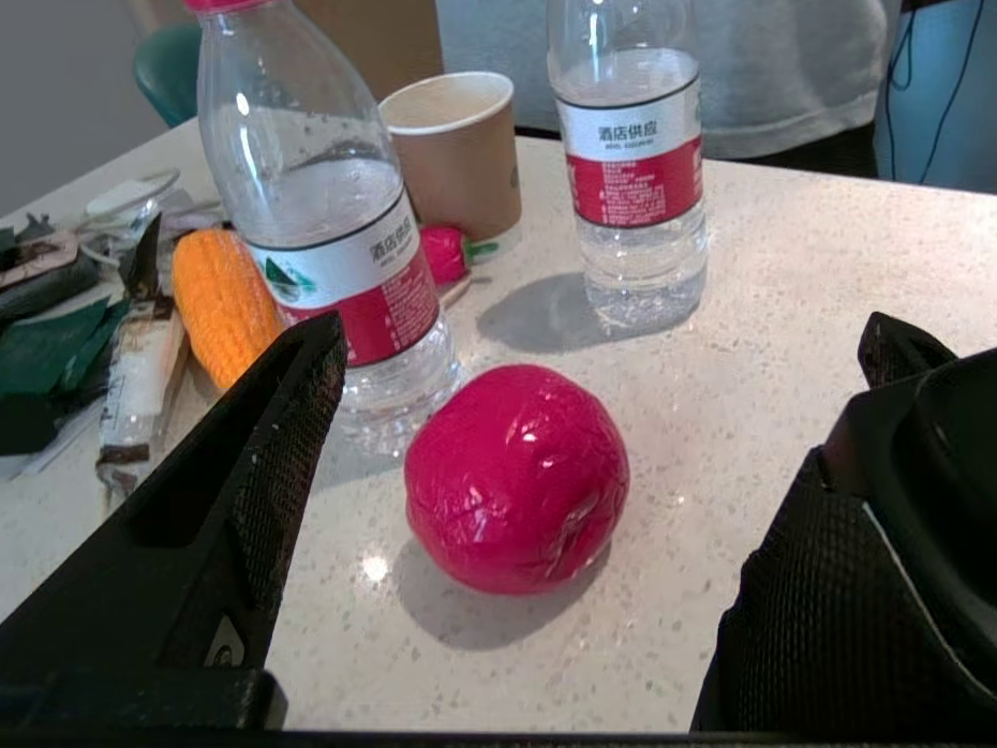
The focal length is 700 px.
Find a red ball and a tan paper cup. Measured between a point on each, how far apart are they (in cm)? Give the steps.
Red ball: at (516, 479), depth ~ 22.2 cm
Tan paper cup: at (457, 148), depth ~ 38.3 cm
Difference across the image ~ 16.2 cm
Depth difference = 38.3 - 22.2 = 16.1 cm
Total distance = sqrt(difference across the image**2 + depth difference**2) = sqrt(16.2**2 + 16.1**2) = 22.8 cm
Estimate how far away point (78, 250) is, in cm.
50.1
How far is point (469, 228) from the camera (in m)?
0.42
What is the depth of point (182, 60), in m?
1.07
